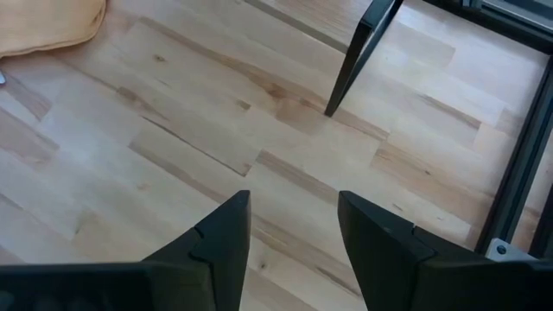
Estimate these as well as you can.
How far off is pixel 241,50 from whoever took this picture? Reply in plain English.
It's 40 centimeters away.

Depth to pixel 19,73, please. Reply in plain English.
Around 40 centimeters.

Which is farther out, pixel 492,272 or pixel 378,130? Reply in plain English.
Pixel 378,130, I'd say.

